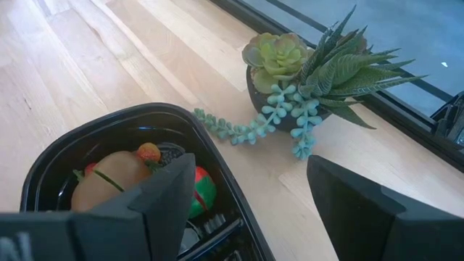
Operator: If I'm the end effector, what's the offset to the green potted plant at (304, 73) from my fingertips?
Robot: To get to the green potted plant at (304, 73): 53 mm to the right, 29 mm up and 114 mm forward.
Operator: how far is the black oval tupperware at (87, 130) off the gripper centerline, left or right?
Robot: Estimate: 144 mm to the left.
Operator: What advance is still needed to bring the fingertips level with the black oval tupperware at (87, 130)?
Robot: 107 mm more.
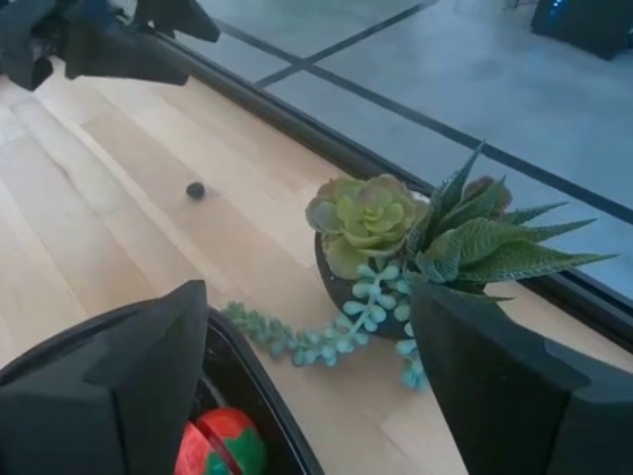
Operator: If I'm the end effector, what's the offset to the red strawberry at (222, 442) from my fingertips?
Robot: To get to the red strawberry at (222, 442): 34 mm to the left, 104 mm down and 57 mm forward.
